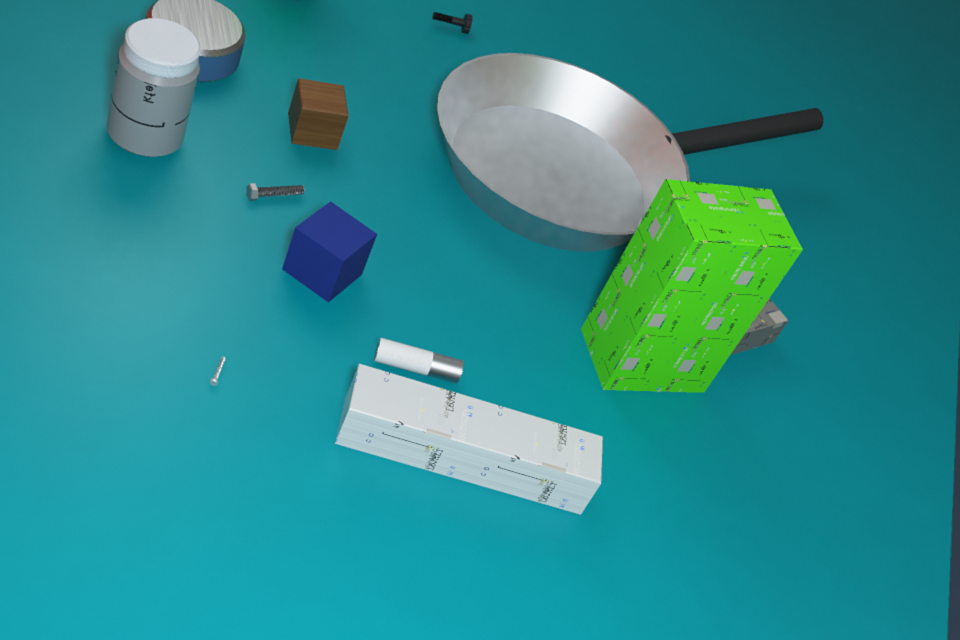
Checking: how far is the battery at <418, 360> from my camera right now?

0.998 metres

From this vantage point, how far off is the bolt at <272, 191>?

1.081 metres

Which one's nearer, the cube at <329, 251> or point <700, 67>?

The cube at <329, 251>

Under 1.5 metres from the camera, the box at <688, 286>? Write 1 for yes and 0 for no.

1

Where along the depth axis is point <527, 61>, counting from the camera?

1.271 metres

Point <528, 439> is it farther from camera than point <597, 226>? Write 1 for yes and 0 for no.

0

